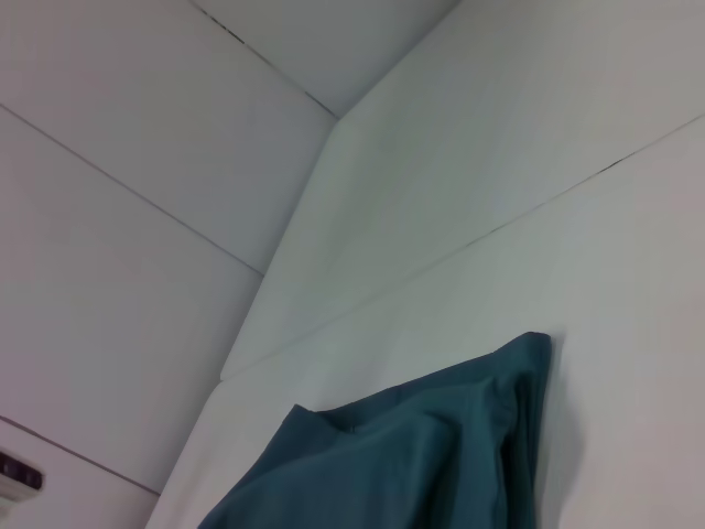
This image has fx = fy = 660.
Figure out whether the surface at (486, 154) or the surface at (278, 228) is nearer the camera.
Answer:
The surface at (486, 154)
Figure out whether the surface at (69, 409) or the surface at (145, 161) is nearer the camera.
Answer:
The surface at (69, 409)
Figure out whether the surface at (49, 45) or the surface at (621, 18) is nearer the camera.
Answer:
The surface at (621, 18)
